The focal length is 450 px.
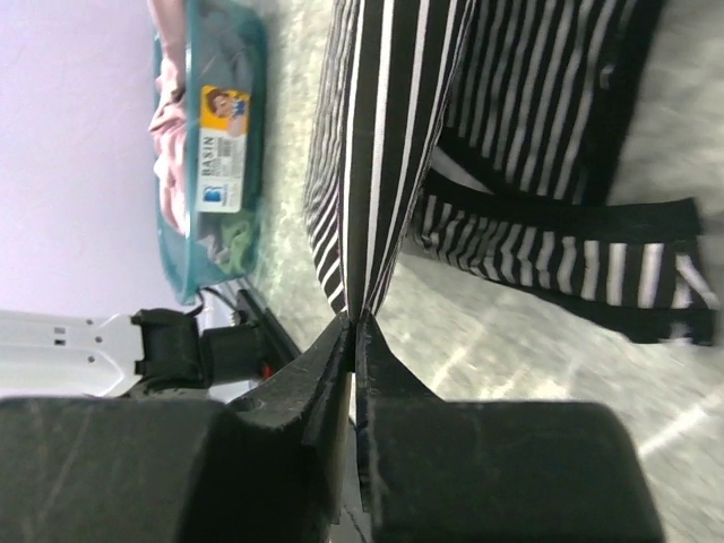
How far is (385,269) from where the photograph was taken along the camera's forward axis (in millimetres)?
133

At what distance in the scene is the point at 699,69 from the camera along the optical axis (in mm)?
138

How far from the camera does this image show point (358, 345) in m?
0.11

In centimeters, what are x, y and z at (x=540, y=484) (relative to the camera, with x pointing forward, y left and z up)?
(3.0, -1.1, -1.5)

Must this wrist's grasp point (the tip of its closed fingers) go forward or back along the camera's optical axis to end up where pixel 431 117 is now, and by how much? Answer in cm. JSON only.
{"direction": "back", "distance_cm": 2.8}

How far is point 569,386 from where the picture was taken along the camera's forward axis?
0.601ft

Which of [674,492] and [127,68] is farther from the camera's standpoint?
[127,68]

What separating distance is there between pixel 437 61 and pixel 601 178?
0.09 m

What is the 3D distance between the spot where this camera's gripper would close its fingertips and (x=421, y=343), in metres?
0.13

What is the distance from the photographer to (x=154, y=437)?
0.03m

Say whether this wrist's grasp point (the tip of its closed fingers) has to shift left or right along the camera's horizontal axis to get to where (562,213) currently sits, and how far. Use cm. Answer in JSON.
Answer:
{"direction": "right", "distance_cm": 8.2}

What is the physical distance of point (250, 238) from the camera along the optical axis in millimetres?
521

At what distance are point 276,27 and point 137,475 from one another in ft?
1.61

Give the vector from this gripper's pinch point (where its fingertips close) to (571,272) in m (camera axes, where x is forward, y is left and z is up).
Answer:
(0.022, -0.083, 0.017)

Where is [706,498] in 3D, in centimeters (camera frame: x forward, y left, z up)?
(14.2, -10.9, -7.4)

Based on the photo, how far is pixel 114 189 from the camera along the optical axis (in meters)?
0.63

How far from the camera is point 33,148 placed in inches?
22.45

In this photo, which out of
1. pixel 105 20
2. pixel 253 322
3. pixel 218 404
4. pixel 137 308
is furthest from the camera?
pixel 137 308

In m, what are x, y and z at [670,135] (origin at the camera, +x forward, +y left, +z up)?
(0.146, -0.100, 0.045)

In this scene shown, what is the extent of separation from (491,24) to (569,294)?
0.13 metres

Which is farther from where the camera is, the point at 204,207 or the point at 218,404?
the point at 204,207

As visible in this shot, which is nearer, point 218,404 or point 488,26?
point 218,404

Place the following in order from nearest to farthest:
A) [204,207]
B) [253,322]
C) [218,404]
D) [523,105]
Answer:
[218,404] < [523,105] < [204,207] < [253,322]

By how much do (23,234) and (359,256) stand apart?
667mm

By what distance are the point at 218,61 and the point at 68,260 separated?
0.40 meters

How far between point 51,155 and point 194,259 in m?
0.29

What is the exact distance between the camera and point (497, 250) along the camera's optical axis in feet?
0.66
